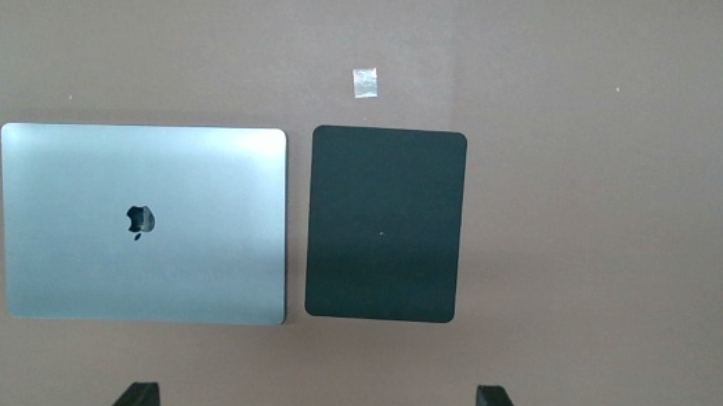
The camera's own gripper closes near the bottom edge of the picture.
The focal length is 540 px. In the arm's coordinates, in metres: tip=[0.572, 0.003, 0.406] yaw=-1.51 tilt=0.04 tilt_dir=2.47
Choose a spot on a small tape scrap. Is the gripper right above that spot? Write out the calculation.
Small tape scrap: pixel (365, 83)
Spot straight below the gripper: (353, 208)
Gap right in the image ≈ 0.015 m
Gap up in the image ≈ 0.130 m
Image right, in the arm's axes = (cos(yaw), sin(yaw)) = (cos(-1.51), sin(-1.51)) = (0.061, -0.998)
Image up, in the arm's axes = (-sin(yaw), cos(yaw)) = (0.998, 0.061)
Move = gap right × image right + gap up × image up = 0.015 × (0.061, -0.998) + 0.130 × (0.998, 0.061) = (0.131, -0.007) m
Target = tip + move = (0.572, 0.003) + (0.131, -0.007) = (0.703, -0.004) m
Length of the move = √(0.131² + (-0.007)²) = 0.131 m
Lined up (within 0.02 m)? 0.131 ≥ 0.02, so no
